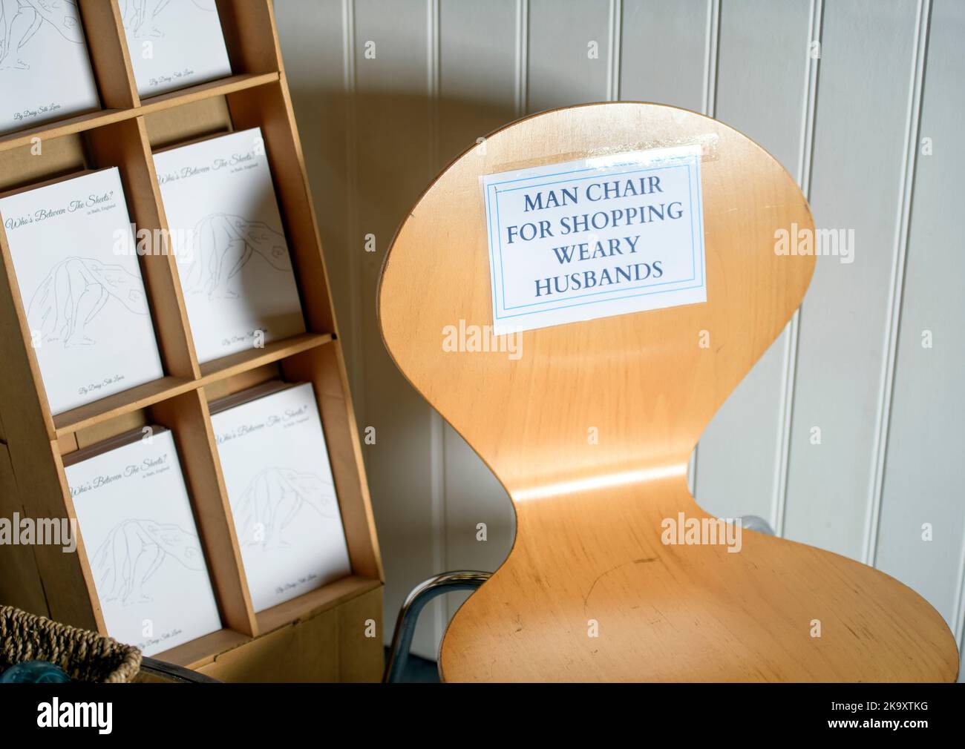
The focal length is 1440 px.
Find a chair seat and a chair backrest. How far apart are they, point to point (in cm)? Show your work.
Chair seat: pixel (684, 605), depth ≈ 125.1 cm
Chair backrest: pixel (606, 353), depth ≈ 136.0 cm
Difference across the image ≈ 22.9 cm
Depth difference = 136.0 − 125.1 = 10.9 cm
Total distance = √(difference across the image² + depth difference²) = √(22.9² + 10.9²) = 25.4 cm
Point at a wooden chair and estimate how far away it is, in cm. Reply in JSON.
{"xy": [639, 444], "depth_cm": 138.5}
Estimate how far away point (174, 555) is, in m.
1.508
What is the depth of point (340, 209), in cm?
167.1
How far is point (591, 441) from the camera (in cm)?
137.4
